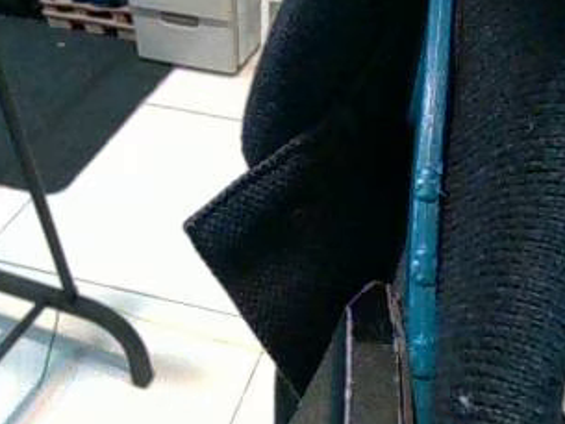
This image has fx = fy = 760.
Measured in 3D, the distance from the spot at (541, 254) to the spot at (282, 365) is 66 mm.
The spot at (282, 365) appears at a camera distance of 125 mm.
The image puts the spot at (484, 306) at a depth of 68 mm.
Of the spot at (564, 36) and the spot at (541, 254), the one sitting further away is the spot at (564, 36).
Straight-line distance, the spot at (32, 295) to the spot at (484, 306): 1111 mm.
